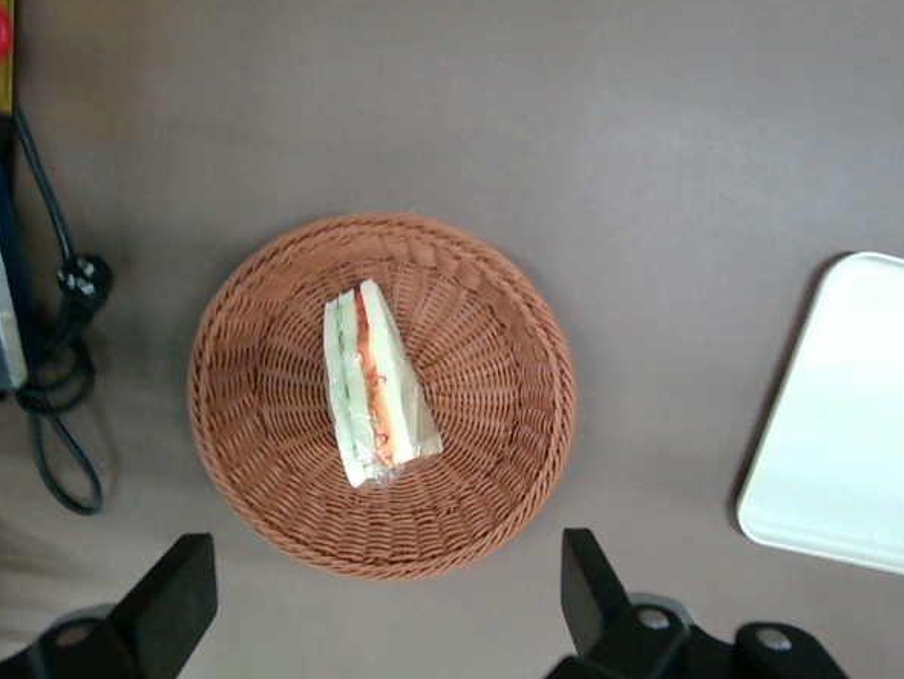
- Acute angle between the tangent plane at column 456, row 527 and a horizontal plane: 59 deg
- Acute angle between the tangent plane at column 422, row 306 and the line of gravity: 83 deg
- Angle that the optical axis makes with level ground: 76 deg
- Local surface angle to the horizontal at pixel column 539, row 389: 62 deg
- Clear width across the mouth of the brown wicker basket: 27.2 centimeters
